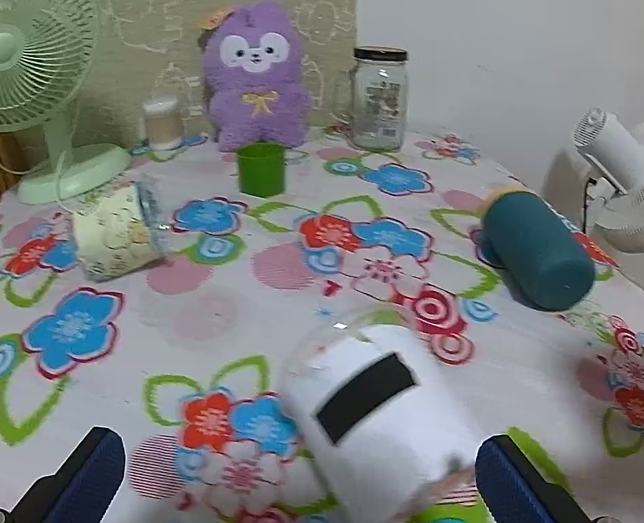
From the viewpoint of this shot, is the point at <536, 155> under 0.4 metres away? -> Nope.
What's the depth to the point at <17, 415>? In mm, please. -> 200
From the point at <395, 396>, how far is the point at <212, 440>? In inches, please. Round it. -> 4
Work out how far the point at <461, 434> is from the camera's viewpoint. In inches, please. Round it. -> 6
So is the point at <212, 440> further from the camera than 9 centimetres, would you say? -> Yep.
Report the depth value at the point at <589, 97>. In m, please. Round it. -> 0.74
